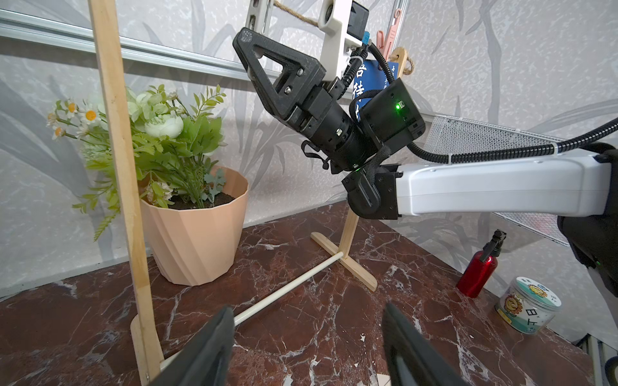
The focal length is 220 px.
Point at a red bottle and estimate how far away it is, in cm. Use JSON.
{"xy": [483, 263], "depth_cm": 52.2}
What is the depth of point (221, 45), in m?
0.459
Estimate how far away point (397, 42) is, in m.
0.750
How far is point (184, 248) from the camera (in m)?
0.373
